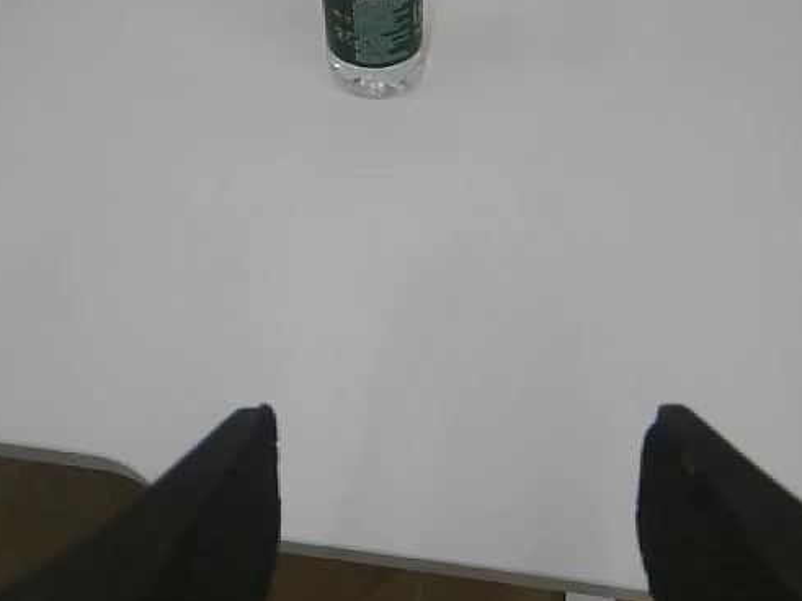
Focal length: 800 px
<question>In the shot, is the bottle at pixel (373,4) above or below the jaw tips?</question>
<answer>above</answer>
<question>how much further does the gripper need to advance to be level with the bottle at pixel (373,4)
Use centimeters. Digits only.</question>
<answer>35.7</answer>
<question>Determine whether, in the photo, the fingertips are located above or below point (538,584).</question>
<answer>above</answer>
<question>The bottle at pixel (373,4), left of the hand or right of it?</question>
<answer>left</answer>
